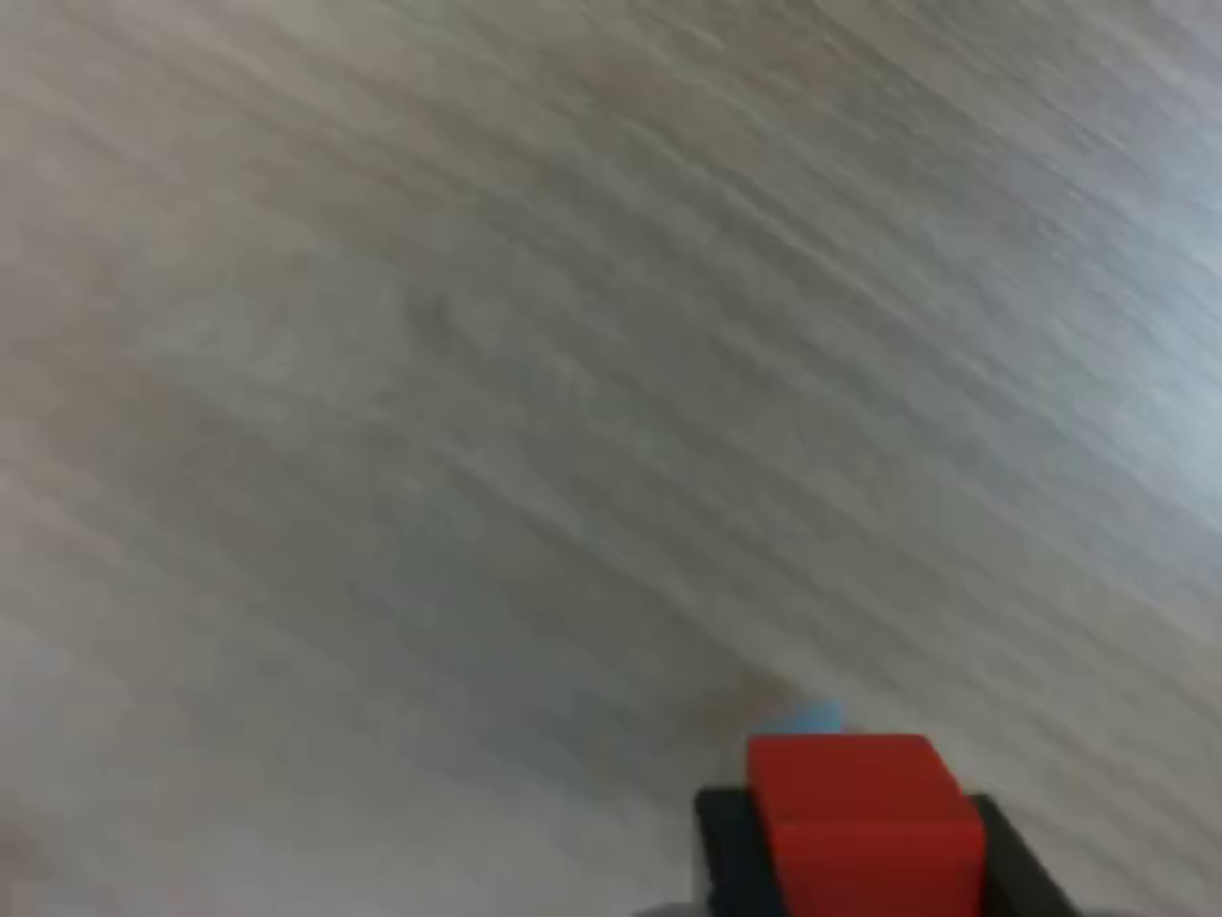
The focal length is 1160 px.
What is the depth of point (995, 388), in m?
0.172
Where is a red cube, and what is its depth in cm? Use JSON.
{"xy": [875, 835], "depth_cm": 13.6}
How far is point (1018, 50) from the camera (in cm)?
16.0
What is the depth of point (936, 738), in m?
0.186
